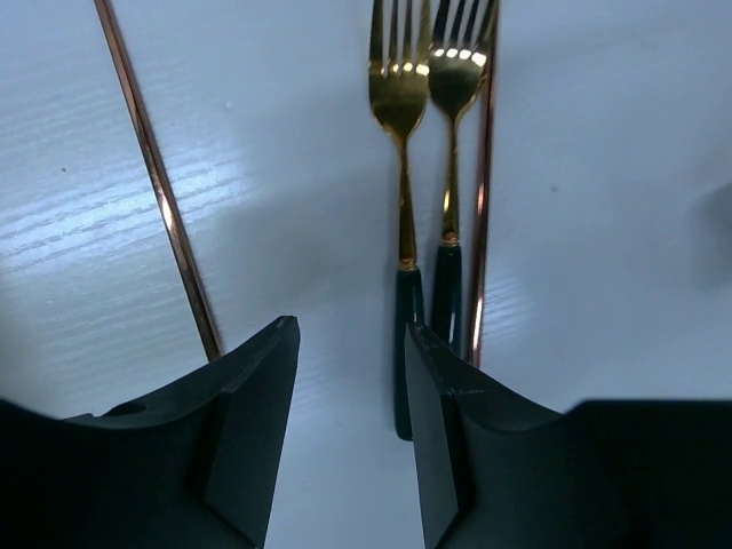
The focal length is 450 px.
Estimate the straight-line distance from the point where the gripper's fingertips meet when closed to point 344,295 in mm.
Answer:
44

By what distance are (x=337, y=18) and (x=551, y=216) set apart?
0.404ft

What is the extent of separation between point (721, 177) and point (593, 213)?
0.233 ft

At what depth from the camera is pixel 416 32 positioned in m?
0.172

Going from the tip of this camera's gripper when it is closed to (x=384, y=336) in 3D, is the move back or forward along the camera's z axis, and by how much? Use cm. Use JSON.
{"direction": "forward", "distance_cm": 5.1}

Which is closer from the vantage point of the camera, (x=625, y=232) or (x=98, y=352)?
(x=98, y=352)

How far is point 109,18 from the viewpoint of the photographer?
15.3cm

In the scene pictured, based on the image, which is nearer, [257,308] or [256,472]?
[256,472]

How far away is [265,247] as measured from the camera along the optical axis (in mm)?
181

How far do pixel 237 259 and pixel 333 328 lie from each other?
5.0 centimetres

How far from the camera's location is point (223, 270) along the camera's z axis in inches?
7.08

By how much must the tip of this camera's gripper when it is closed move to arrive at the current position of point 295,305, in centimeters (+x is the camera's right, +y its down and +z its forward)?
(-2.3, -0.5, 4.0)

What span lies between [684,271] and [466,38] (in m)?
0.160

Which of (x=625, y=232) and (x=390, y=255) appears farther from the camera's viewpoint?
(x=625, y=232)

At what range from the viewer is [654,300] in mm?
225

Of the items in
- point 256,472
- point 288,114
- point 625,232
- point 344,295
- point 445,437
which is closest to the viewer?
point 445,437

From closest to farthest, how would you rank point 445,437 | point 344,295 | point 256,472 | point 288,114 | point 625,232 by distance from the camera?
point 445,437
point 256,472
point 288,114
point 344,295
point 625,232

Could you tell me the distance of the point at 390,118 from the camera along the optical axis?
0.178 m

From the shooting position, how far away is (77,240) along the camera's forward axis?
166 mm

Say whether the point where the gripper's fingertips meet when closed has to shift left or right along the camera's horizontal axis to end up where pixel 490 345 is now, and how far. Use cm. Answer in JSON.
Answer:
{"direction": "right", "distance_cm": 6.5}

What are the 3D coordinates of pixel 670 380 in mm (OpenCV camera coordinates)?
(164, 55, 239)

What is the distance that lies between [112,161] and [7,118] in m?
0.035

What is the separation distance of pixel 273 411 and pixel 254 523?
27 mm

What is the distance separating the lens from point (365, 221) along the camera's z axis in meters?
0.187

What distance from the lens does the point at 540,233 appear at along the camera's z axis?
0.204 m

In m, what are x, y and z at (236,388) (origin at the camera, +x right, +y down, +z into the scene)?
(-0.025, 0.021, 0.086)

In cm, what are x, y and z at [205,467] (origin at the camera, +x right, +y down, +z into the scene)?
(-2.4, 2.9, 6.8)
